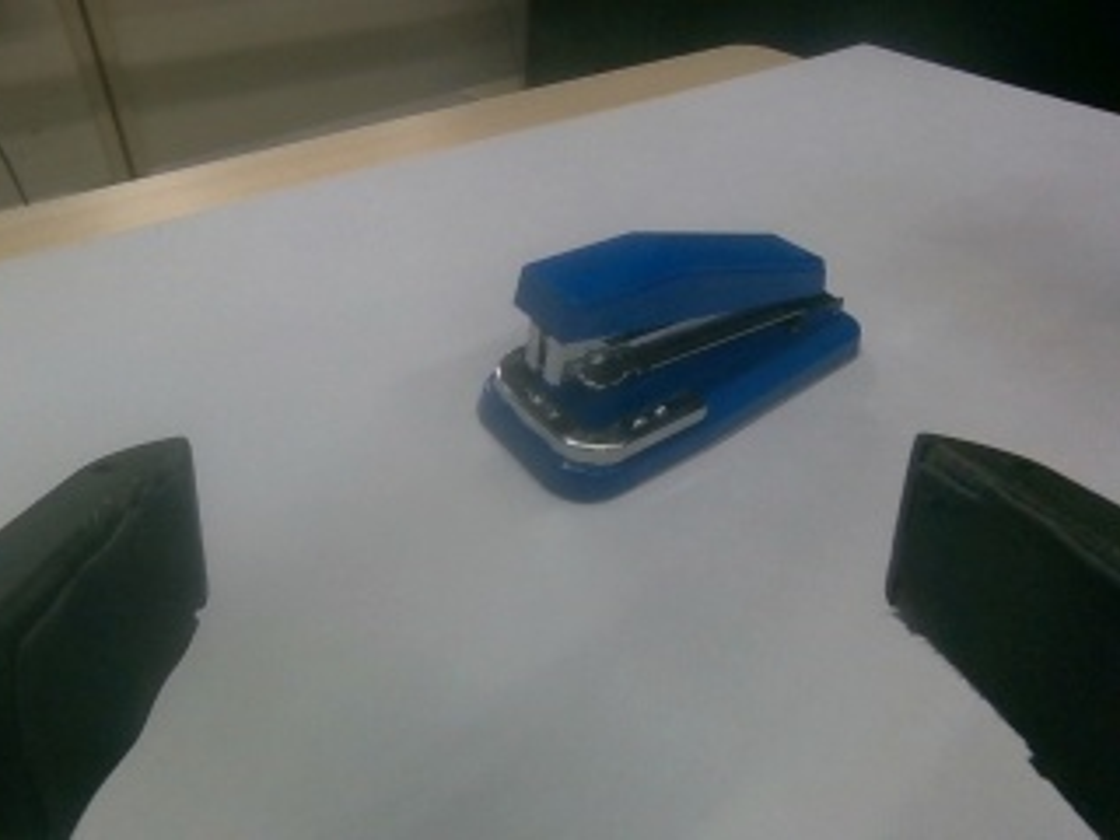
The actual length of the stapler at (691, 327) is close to 11.6cm.
